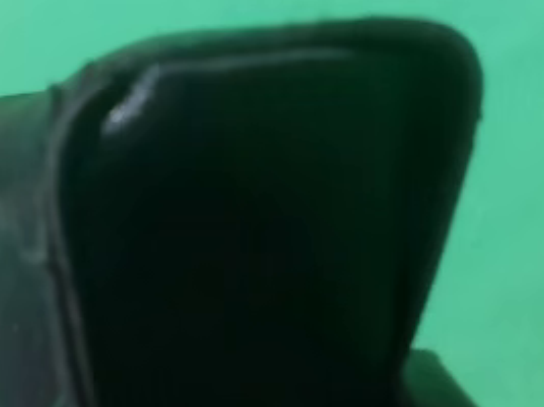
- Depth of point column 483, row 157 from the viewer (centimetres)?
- Point column 483, row 157 sits about 35 centimetres away.
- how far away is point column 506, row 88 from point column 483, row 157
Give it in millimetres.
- Around 21 millimetres, point to point.
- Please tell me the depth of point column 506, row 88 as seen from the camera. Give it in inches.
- 14 inches, roughly.
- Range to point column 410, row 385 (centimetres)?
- 10 centimetres from the camera.
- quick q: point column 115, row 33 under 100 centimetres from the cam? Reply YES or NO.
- YES
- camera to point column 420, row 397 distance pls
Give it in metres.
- I'd say 0.10 metres.
